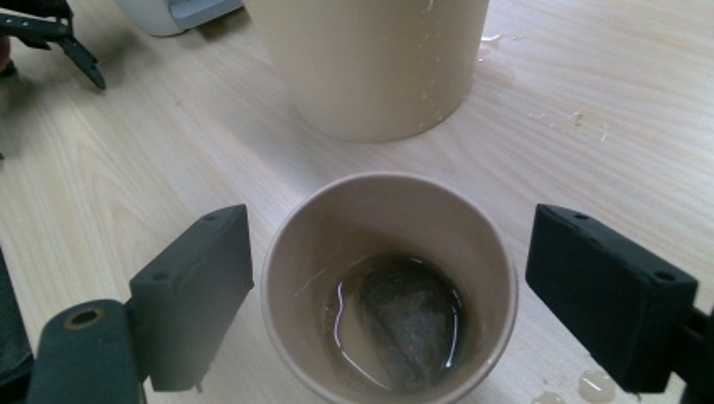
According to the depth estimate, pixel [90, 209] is 0.248 metres from the camera.
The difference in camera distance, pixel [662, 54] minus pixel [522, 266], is 0.060 metres.
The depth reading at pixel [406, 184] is 0.125 metres.
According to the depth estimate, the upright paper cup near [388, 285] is 0.164 metres from the camera.
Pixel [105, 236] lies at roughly 0.234 metres from the camera.
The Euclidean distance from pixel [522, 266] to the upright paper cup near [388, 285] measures 0.072 metres.
